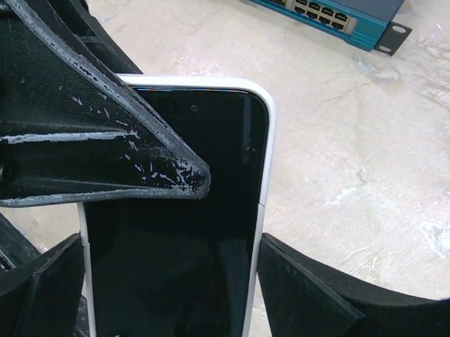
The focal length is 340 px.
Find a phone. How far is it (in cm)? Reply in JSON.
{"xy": [172, 248], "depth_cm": 13.5}
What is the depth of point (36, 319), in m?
0.08
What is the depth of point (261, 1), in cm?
37.1
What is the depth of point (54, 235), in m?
0.36
